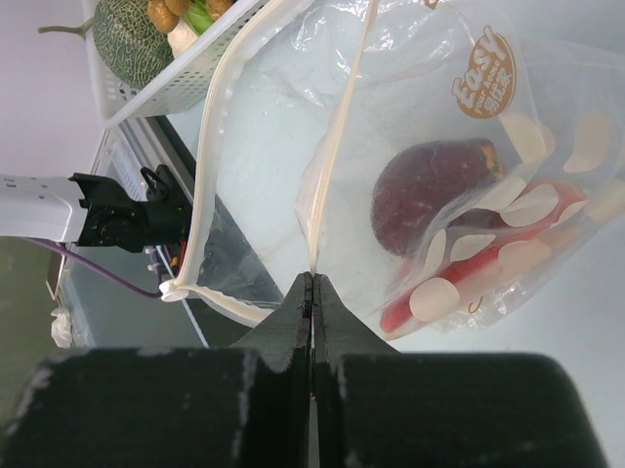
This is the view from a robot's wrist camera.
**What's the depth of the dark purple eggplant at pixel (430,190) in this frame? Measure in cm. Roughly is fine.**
26cm

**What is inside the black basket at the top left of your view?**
The basket is white; it holds produce, including a netted green melon.

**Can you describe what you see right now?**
A clear plastic bag holding a dark purple item and a long red item lies open on a pale table, with my black gripper at its edge, another robot arm to the left, and a white basket of produce at the top left.

